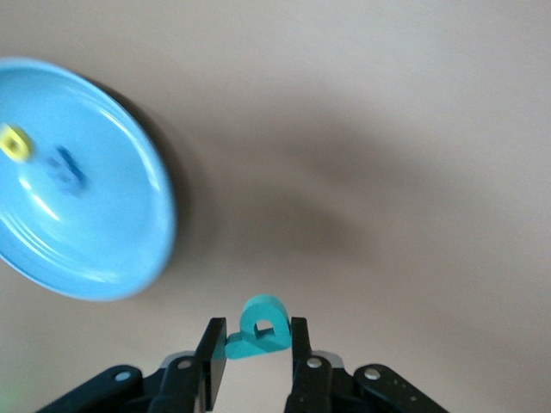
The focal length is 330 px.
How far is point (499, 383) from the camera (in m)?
0.29
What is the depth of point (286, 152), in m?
0.25
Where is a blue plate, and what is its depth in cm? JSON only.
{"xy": [130, 249], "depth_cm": 29.2}
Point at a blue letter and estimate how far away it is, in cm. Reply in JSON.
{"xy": [65, 168], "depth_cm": 27.6}
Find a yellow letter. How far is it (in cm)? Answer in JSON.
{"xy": [13, 142], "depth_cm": 27.7}
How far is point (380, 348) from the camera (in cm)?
29.7
